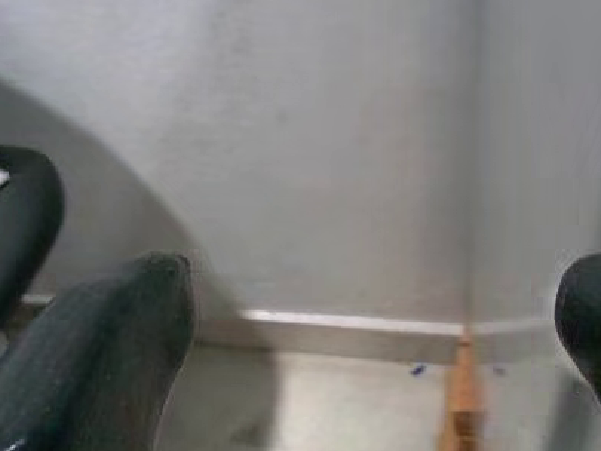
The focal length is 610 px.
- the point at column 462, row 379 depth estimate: 71.7 centimeters
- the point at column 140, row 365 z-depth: 7.9 centimeters
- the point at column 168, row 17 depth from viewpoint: 64.9 centimeters
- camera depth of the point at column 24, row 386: 6.1 centimeters
